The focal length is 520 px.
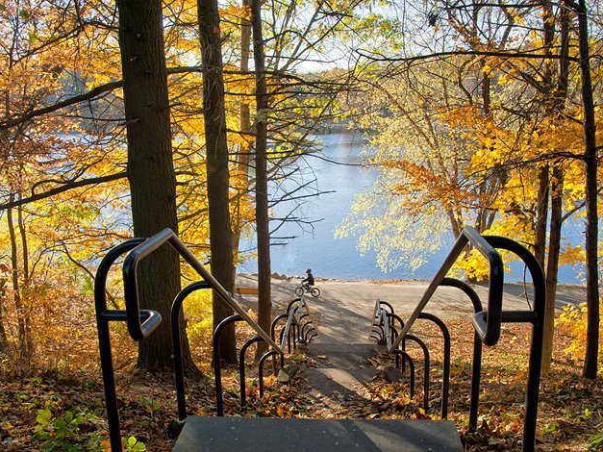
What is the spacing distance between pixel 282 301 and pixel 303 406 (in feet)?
49.2

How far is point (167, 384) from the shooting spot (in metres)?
5.28

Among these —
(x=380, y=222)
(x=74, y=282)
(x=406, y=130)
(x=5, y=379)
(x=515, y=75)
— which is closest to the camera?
(x=5, y=379)

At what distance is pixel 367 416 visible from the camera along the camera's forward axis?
15.1 ft

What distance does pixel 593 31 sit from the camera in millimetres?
6032

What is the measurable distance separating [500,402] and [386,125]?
17.2 m

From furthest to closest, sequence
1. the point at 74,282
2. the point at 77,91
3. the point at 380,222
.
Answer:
the point at 380,222 → the point at 74,282 → the point at 77,91

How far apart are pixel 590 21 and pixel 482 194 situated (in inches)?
183

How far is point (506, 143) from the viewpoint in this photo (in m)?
8.62

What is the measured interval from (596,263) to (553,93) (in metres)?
2.38

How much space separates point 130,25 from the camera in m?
5.11

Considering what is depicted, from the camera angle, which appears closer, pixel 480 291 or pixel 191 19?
pixel 191 19

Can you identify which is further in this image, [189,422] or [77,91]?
[77,91]

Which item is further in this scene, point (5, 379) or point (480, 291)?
point (480, 291)

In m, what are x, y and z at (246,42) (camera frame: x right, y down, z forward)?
(-1.30, -4.32, 12.15)

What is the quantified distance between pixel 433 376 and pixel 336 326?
29.9 feet

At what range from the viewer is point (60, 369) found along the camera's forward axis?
4749 millimetres

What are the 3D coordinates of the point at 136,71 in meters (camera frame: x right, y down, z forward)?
(-1.69, -1.57, 5.21)

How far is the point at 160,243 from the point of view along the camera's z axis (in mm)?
2328

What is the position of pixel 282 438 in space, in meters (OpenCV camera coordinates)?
(-0.09, 0.99, 2.40)

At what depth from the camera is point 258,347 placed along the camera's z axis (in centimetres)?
946

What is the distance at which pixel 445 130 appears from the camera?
1918 centimetres

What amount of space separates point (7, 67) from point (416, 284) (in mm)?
20763
